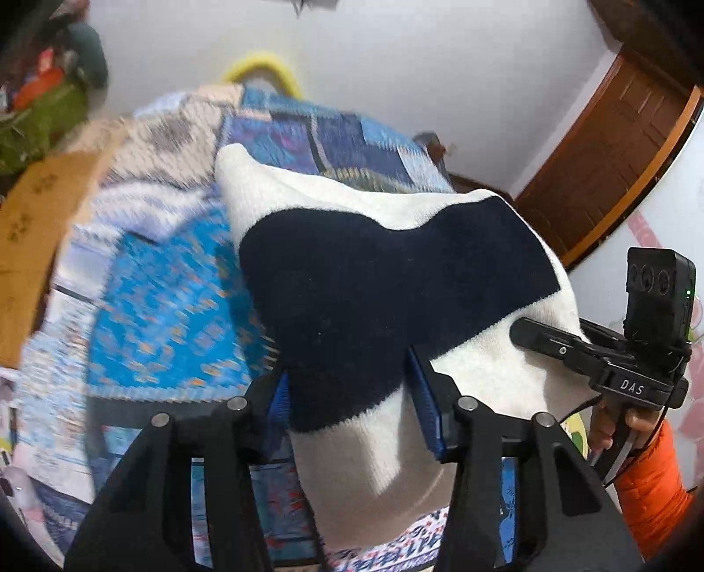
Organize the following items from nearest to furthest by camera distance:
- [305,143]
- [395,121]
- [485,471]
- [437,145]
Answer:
1. [485,471]
2. [305,143]
3. [437,145]
4. [395,121]

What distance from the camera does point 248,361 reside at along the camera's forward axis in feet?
0.732

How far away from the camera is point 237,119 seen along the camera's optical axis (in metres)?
0.459

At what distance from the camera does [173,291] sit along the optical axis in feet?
0.758

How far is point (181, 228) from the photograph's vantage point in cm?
32.6

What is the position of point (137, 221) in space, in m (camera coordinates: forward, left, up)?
(0.296, 0.318, 0.093)

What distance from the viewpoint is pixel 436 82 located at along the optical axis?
1177mm

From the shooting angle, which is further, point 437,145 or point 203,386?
point 437,145

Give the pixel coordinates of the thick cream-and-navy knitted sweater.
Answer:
(387, 282)

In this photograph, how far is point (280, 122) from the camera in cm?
51.0

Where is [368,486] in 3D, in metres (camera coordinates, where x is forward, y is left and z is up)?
(0.090, -0.007, -0.084)

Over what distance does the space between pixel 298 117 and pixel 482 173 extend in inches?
73.25

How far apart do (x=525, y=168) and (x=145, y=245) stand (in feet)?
8.497

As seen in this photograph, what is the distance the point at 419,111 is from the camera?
53.01 inches

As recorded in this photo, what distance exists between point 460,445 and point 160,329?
0.257 m

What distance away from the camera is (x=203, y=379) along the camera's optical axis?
0.202 metres

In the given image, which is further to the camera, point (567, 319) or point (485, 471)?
point (567, 319)

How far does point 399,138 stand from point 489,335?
675 mm
